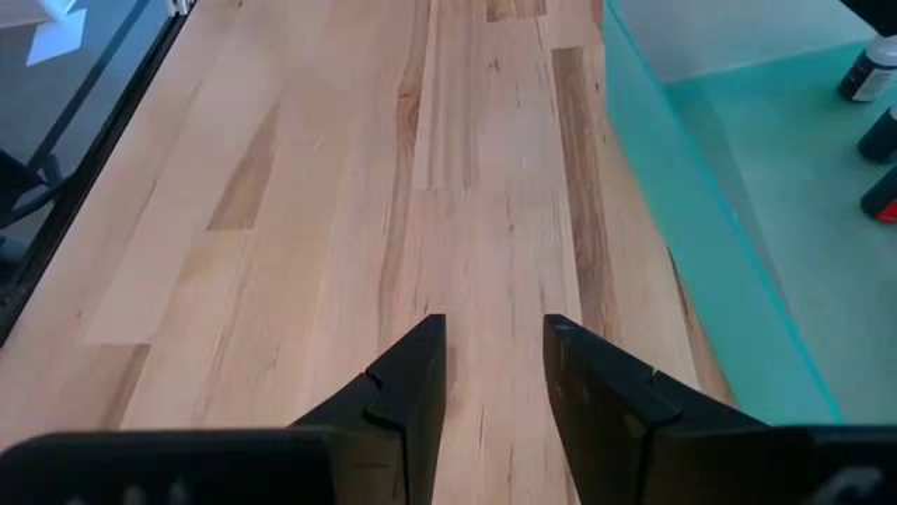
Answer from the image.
Along the gripper's pointing direction, the bottle at (x=871, y=76) lies ahead of the fingertips by 15 centimeters.
In the photo, the bottle at (x=871, y=76) is found to the right of the gripper.
Aiming the end effector at the bottle at (x=871, y=76) requires, in the camera image, a move up.
